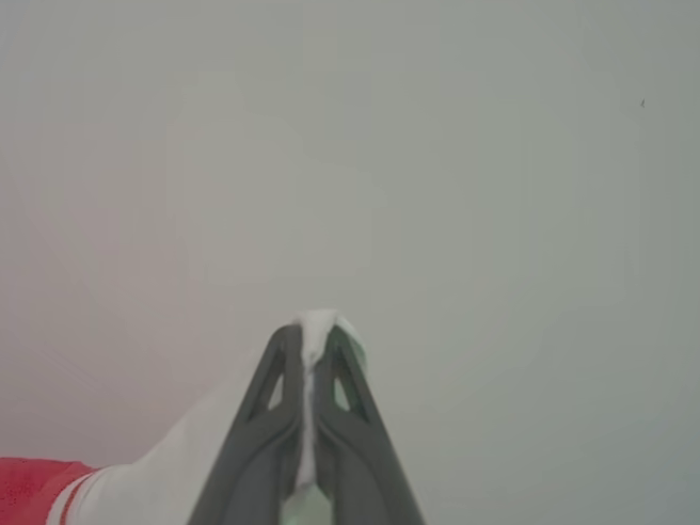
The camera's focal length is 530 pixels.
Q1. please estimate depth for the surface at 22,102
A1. 25 centimeters

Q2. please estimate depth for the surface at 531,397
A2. 27 centimeters

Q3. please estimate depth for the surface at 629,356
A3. 26 centimeters

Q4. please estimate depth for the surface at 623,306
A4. 25 centimeters

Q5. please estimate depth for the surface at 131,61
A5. 25 centimeters

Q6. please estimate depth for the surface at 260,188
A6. 25 centimeters

